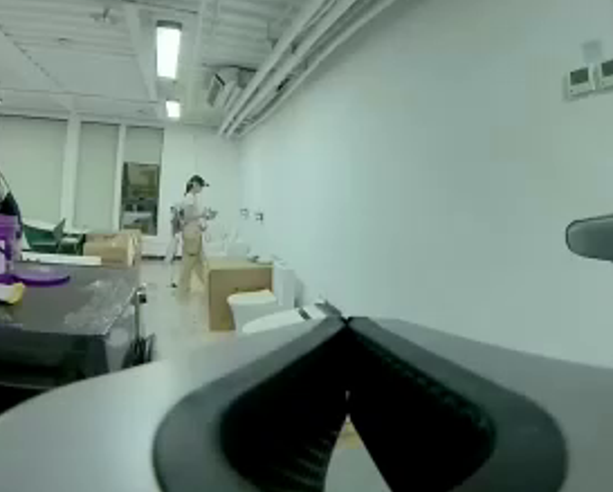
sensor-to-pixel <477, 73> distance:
122 centimetres
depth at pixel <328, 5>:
174 centimetres
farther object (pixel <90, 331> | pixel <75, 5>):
Pixel <75, 5>
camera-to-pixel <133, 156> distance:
470 centimetres
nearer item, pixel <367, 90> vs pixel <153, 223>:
Pixel <367, 90>
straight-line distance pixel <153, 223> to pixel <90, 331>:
485 centimetres
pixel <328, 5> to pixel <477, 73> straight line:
110 centimetres
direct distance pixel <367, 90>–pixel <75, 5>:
264 centimetres
